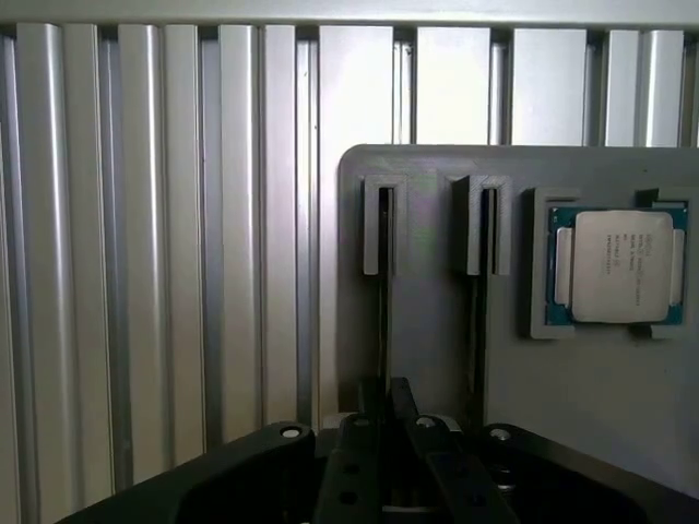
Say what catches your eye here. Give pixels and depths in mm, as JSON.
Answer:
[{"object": "tray", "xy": [612, 415], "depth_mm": 176}, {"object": "ram", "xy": [383, 286], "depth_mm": 170}]

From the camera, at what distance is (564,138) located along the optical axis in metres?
0.176

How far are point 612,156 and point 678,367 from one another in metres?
0.091

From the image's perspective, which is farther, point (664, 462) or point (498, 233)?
point (664, 462)

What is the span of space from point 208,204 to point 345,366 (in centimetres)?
8.8

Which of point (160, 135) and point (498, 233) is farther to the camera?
point (160, 135)

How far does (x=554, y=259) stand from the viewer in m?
0.160

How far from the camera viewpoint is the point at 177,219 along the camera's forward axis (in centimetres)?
17.7

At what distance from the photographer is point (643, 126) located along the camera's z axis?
0.178 m

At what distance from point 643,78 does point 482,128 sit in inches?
2.81

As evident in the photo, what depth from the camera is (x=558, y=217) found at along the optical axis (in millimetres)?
160

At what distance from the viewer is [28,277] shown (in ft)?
0.583

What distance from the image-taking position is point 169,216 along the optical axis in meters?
0.177

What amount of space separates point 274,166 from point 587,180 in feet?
0.413

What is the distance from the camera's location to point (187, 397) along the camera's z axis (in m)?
0.181

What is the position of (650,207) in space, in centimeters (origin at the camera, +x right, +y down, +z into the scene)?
(11.4, -2.2, 16.1)

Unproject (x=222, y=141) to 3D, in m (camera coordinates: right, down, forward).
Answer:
(-0.052, -0.052, 0.176)
